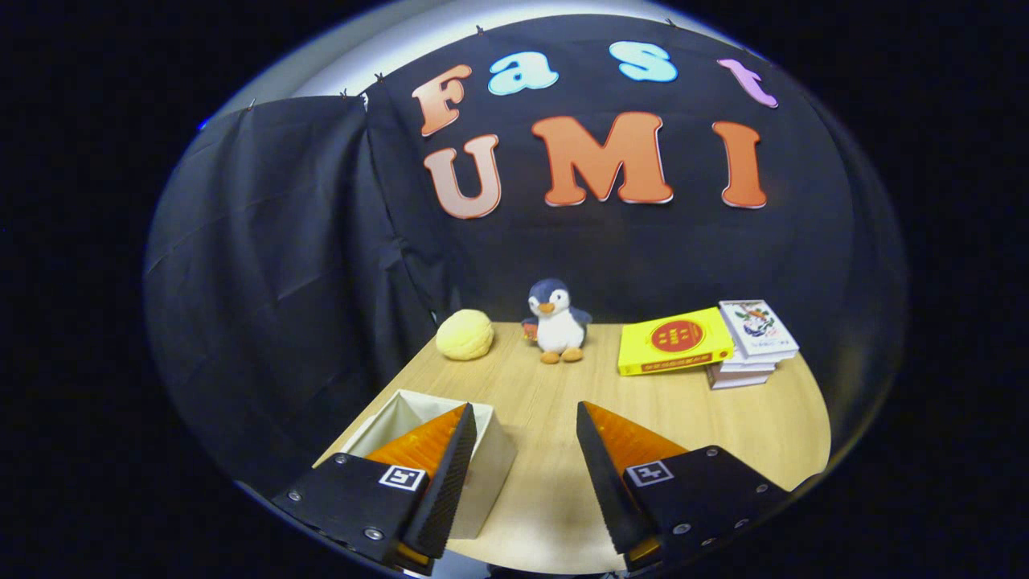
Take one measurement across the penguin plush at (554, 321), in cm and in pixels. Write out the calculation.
Physical span ≈ 13.7 cm
Edges: (533, 316), (585, 329)
Apparent span = sqrt((585 - 533)^2 + (329 - 316)^2) = 54 px
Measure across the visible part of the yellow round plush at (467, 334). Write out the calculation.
Physical span ≈ 15.6 cm
Edges: (436, 334), (493, 334)
Apparent span = 493 - 436 = 57 px
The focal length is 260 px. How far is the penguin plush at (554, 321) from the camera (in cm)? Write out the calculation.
Distance = focal length * physical span / apparent span = 260 * 13.7 / 54 = 66.0 cm
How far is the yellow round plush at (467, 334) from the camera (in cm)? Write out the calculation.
Distance = focal length * physical span / apparent span = 260 * 15.6 / 57 = 71.2 cm
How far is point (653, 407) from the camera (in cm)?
45.3
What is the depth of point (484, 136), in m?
0.690
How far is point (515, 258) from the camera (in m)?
0.901
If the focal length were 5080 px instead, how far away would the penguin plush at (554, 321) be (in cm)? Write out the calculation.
Distance = focal length * physical span / apparent span = 5080 * 13.7 / 54 = 1288.8 cm
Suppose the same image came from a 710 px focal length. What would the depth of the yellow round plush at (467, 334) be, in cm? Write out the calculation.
Distance = focal length * physical span / apparent span = 710 * 15.6 / 57 = 194.3 cm
